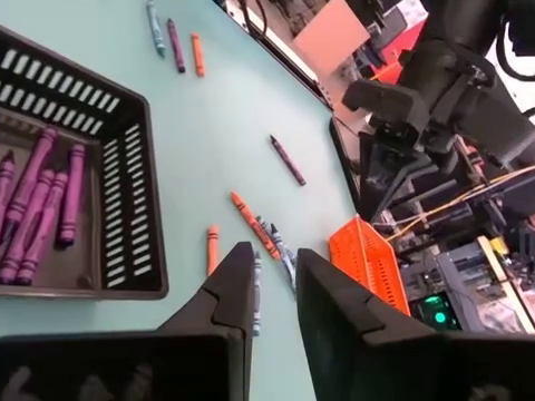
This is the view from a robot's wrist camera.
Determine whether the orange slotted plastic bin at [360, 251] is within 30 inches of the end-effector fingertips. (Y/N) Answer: Y.
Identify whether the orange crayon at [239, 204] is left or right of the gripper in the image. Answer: Left.
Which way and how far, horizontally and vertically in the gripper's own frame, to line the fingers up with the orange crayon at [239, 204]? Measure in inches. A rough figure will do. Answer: Left 1 inch, down 4 inches.
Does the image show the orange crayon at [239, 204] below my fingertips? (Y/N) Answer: N.
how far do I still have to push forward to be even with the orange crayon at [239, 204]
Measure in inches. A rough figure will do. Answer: 11 inches.
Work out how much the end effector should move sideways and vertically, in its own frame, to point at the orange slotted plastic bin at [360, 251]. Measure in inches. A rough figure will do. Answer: Right 5 inches, down 7 inches.
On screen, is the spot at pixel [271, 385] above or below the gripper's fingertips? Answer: The spot at pixel [271, 385] appears below the gripper's fingertips in the camera image.
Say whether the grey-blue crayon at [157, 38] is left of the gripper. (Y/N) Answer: Y.
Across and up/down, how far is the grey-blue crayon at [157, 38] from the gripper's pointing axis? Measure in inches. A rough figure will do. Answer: Left 5 inches, up 3 inches.
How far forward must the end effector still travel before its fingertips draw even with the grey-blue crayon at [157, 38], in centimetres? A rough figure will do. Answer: 37 centimetres.
